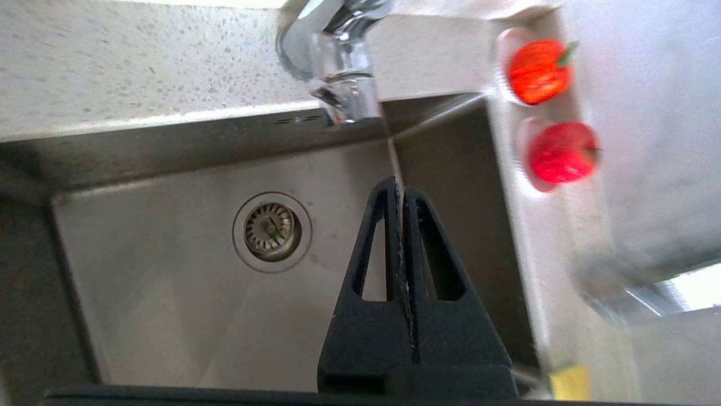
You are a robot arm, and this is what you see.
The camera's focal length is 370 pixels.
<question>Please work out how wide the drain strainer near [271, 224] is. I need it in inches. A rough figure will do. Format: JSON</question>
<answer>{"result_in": 5}</answer>
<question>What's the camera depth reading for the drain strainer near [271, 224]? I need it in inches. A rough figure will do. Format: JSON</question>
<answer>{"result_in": 21}</answer>
